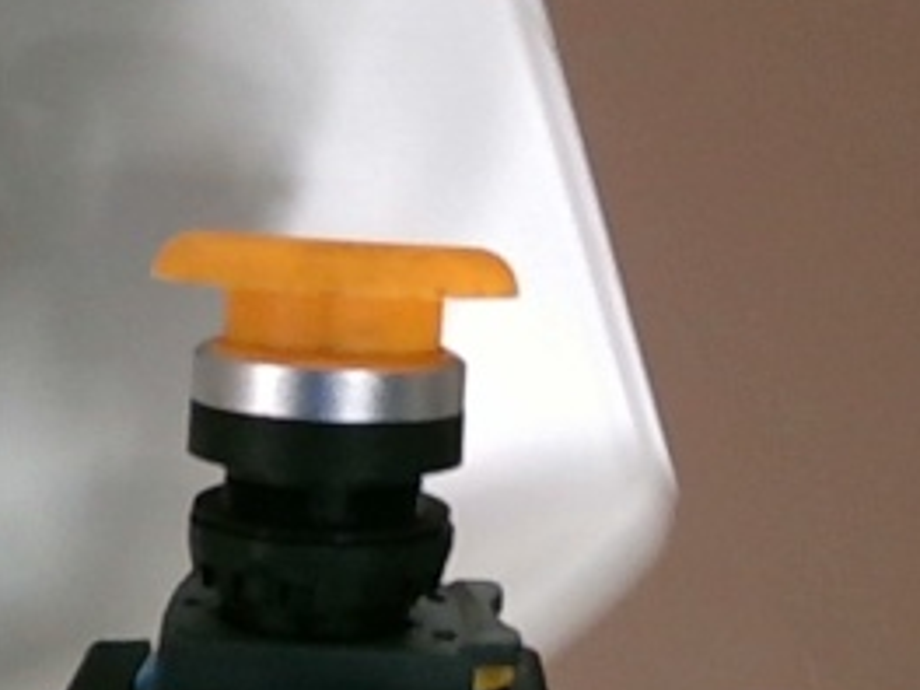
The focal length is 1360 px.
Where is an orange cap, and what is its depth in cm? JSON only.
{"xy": [306, 299], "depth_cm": 15.0}
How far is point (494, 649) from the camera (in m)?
0.14
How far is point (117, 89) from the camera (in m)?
0.16
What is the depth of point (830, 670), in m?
0.47
